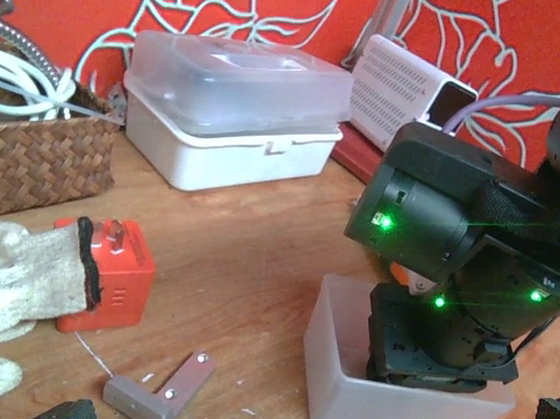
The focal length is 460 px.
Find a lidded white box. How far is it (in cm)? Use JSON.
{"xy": [234, 113], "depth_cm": 49.3}
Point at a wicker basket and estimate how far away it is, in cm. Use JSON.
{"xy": [13, 171], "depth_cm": 36.4}
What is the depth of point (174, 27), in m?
0.583
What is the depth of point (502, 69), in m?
0.693
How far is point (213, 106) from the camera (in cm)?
47.2
